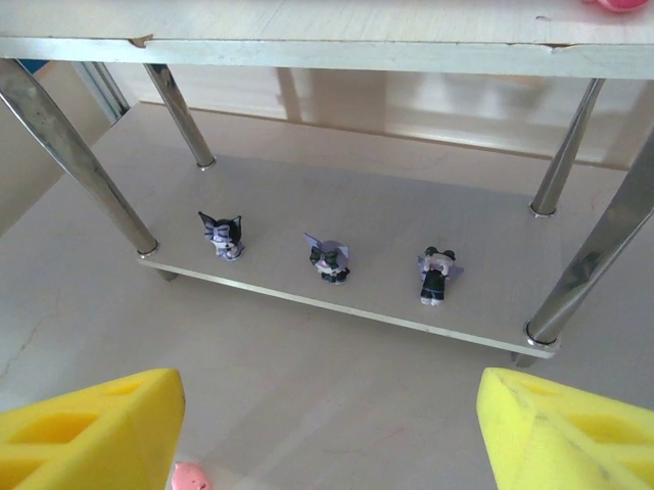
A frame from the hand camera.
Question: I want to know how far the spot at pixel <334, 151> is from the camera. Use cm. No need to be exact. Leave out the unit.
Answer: 67

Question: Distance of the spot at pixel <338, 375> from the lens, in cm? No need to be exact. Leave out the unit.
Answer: 45

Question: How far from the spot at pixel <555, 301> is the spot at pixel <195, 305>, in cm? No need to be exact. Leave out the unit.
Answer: 42

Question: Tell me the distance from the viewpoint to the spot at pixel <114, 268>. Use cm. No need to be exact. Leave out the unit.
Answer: 59

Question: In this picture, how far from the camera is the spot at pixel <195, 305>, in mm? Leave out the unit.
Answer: 530

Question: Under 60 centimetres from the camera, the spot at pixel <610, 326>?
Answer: Yes.

